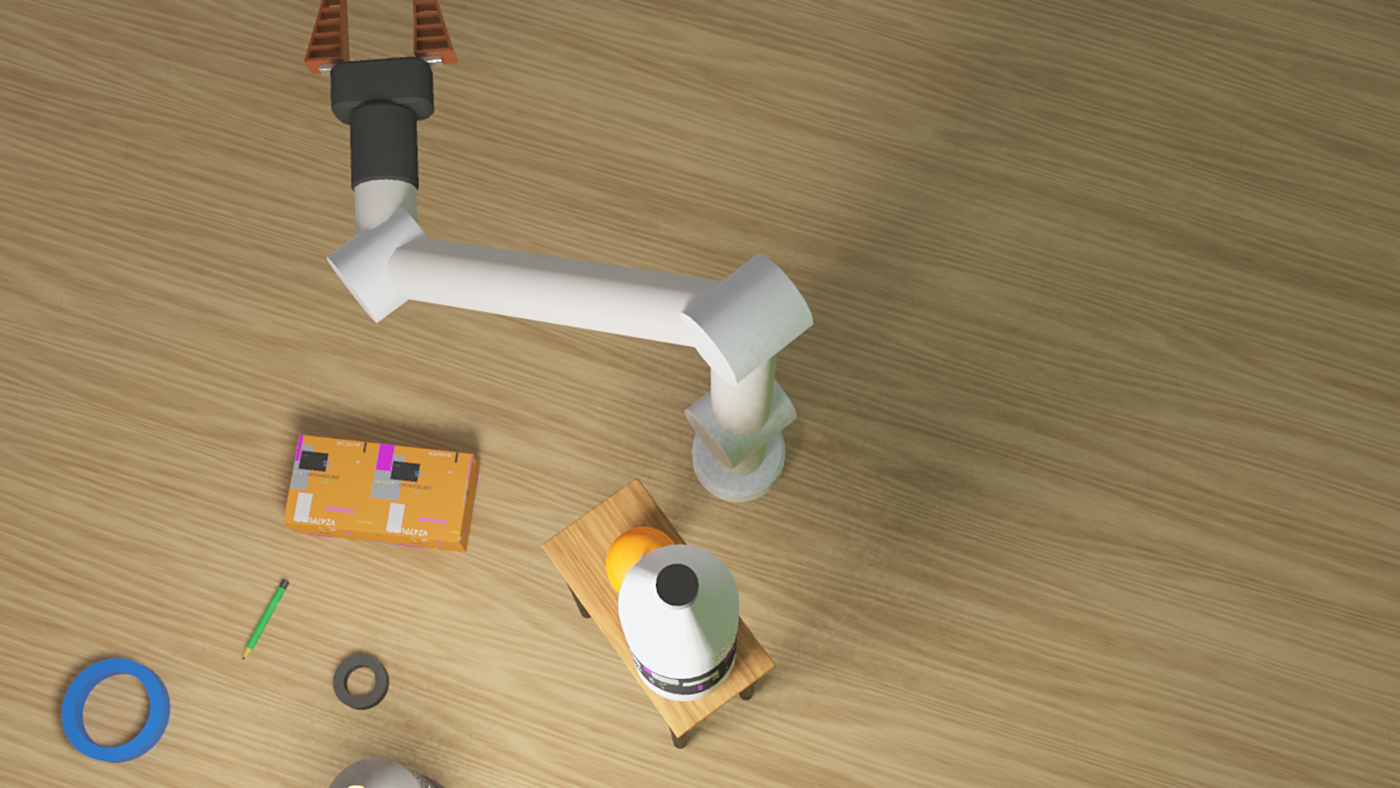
Q1. Camera distance of pixel 741,706 (metres)? Round it.
A1. Approximately 1.8 metres

Q2. How much farther from the viewer is the pen at pixel 266,617 than the bottle at pixel 681,621 (metres)? Round it.
A2. Approximately 0.6 metres

Q3. Give the 3D distance separating the bottle at pixel 681,621 and the pen at pixel 266,617. (Unit: metres) Round it.
A3. Approximately 0.7 metres

Q4. Say the depth of pixel 109,153. (Unit: metres) Round it.
A4. Approximately 1.9 metres

